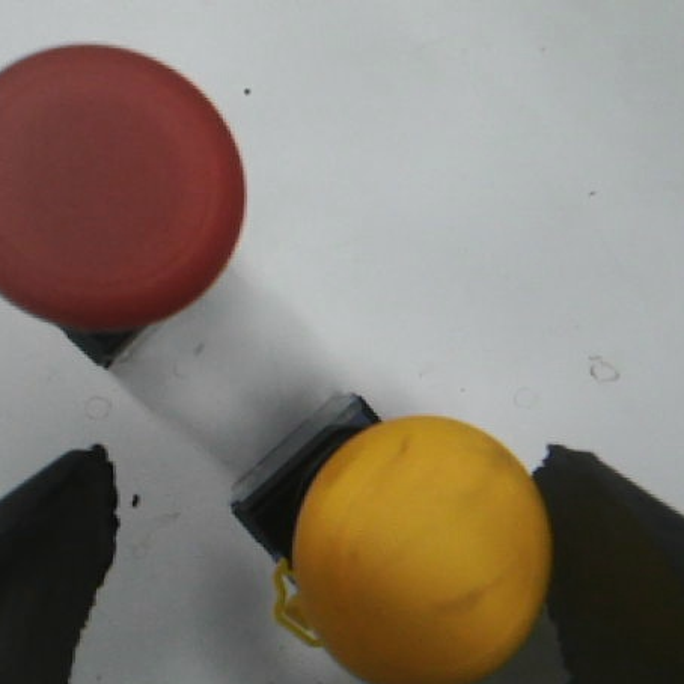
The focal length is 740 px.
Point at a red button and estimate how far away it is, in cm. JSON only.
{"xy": [95, 180], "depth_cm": 9.7}
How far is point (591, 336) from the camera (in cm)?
19.5
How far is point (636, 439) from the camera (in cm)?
19.6
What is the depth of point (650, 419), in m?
0.197
